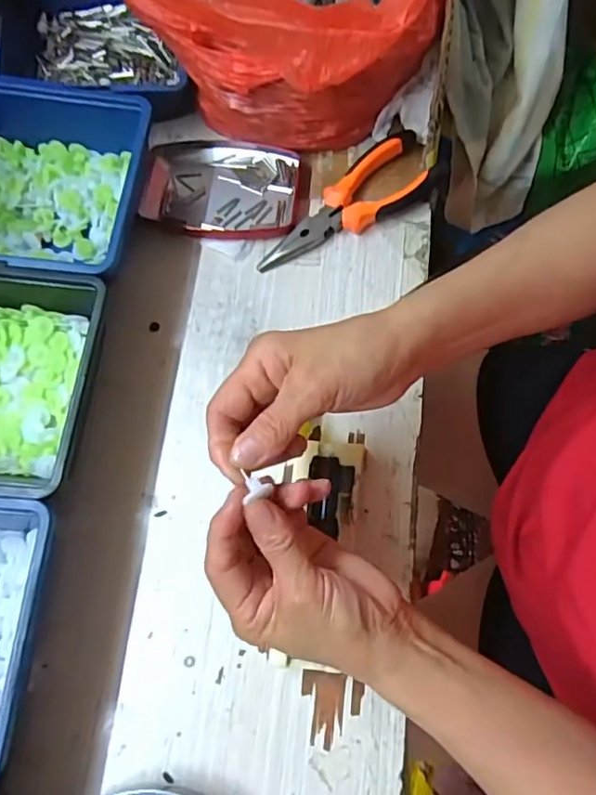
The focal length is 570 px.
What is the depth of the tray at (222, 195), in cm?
45.4
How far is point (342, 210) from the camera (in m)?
0.426
